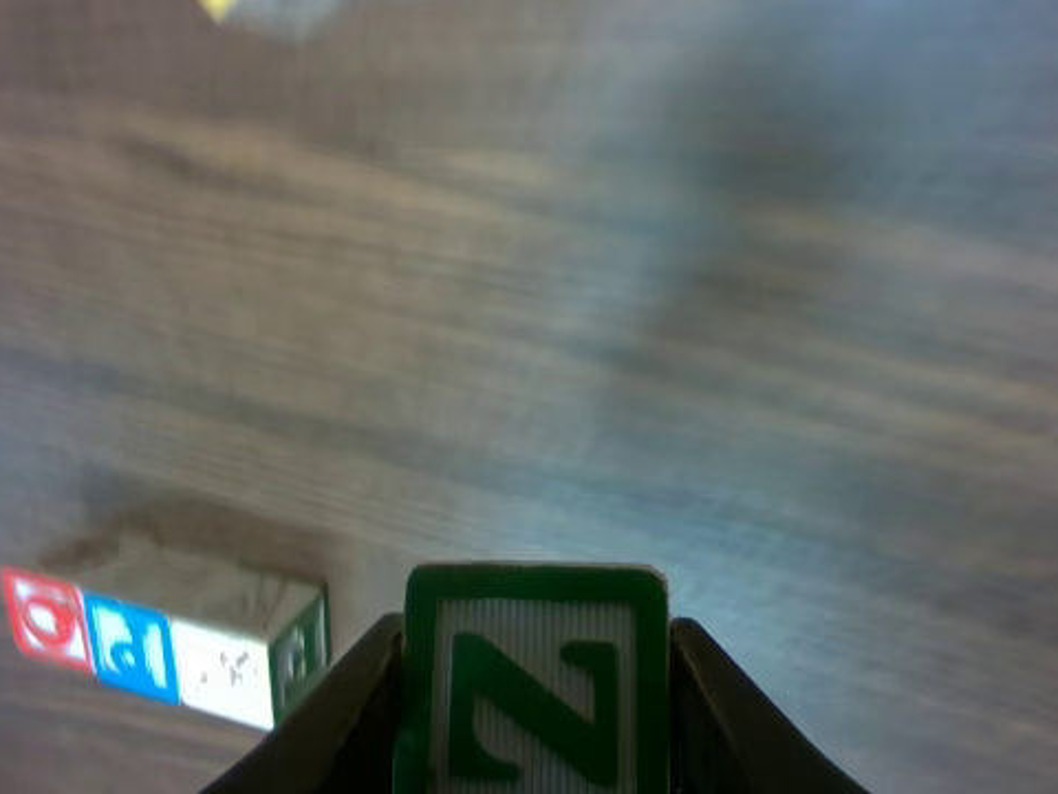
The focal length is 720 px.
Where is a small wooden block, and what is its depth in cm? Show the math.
Location: (534, 651)
Edge pixels: (406, 679), (666, 679)
Size in the image = 666 − 406 = 260 px
Physical size ≈ 3.0 cm
Depth = focal length × physical size / size in the image = 720 × 3.0 / 260 = 8.3 cm
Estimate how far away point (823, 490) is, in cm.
16.4
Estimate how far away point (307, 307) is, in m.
0.187
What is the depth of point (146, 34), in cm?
17.6
